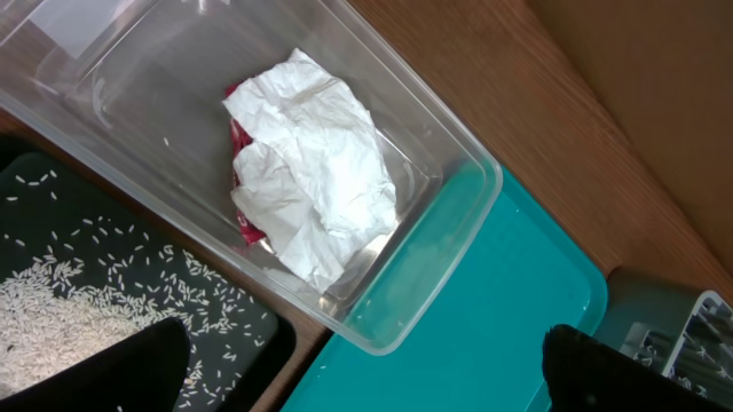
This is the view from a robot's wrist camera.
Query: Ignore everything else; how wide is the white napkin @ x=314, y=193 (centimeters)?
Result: approx. 17.6 cm
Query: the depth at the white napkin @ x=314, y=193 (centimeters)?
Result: approx. 30.4 cm
